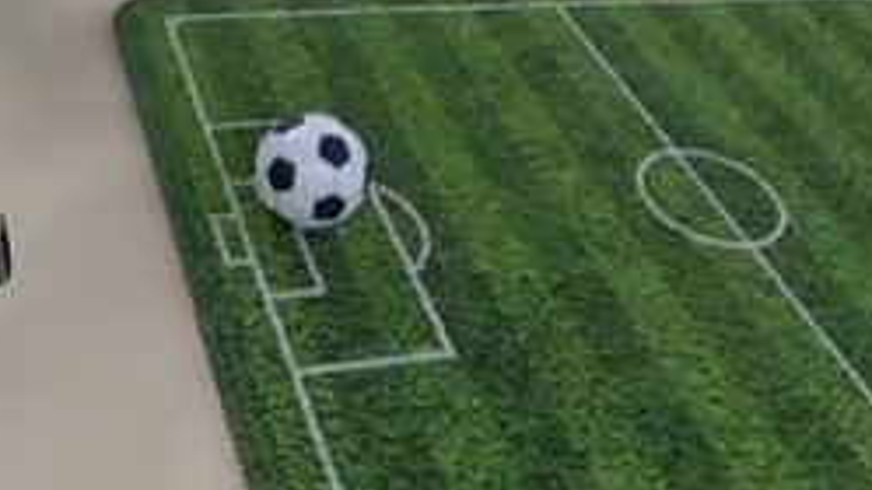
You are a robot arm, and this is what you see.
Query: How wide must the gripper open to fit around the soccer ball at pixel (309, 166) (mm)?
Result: Looks like 21mm.
